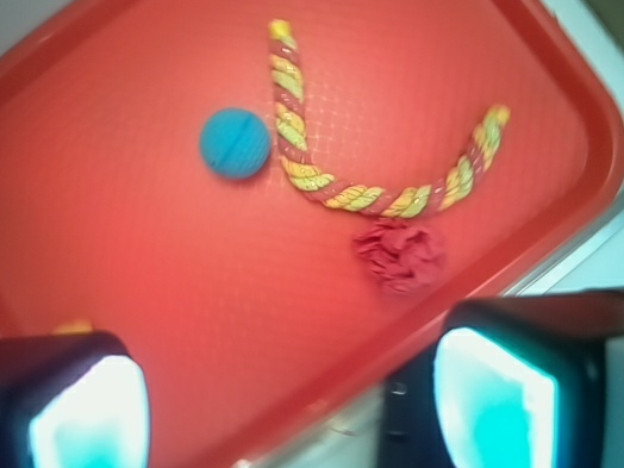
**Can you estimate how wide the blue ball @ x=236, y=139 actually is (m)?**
0.038 meters

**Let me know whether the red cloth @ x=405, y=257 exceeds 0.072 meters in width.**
No

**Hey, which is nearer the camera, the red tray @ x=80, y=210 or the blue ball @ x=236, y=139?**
The blue ball

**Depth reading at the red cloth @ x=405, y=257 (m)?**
0.207 meters

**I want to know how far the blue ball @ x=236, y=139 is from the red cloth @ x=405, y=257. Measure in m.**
0.109 meters

